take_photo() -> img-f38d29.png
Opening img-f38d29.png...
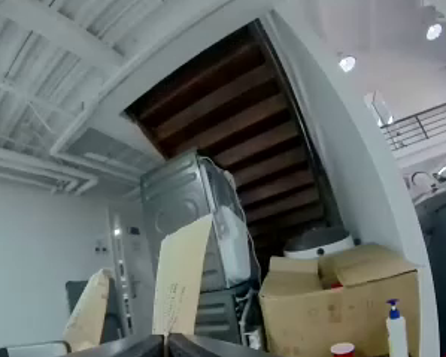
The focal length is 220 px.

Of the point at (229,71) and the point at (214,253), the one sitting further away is the point at (229,71).
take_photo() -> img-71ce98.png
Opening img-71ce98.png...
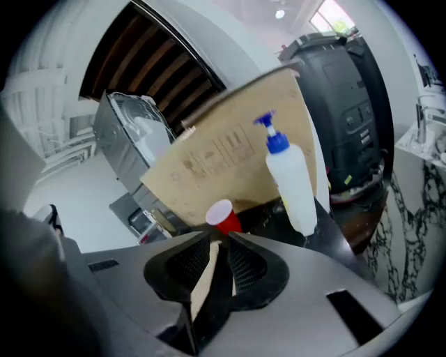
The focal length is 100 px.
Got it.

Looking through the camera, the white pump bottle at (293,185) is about 0.4 ft away.
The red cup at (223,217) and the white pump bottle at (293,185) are 0.5 ft apart.
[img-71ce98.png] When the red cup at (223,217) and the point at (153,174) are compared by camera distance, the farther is the point at (153,174).
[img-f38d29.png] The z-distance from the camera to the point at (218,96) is 6.2 ft.
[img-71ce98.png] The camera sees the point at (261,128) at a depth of 0.6 ft.
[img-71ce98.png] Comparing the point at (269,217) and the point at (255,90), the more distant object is the point at (269,217).
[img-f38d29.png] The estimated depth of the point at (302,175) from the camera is 7.7 ft.
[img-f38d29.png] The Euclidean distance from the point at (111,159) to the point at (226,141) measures 3.9 ft.
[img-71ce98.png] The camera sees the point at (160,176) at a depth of 0.9 ft.
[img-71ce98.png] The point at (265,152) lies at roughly 0.7 ft from the camera.
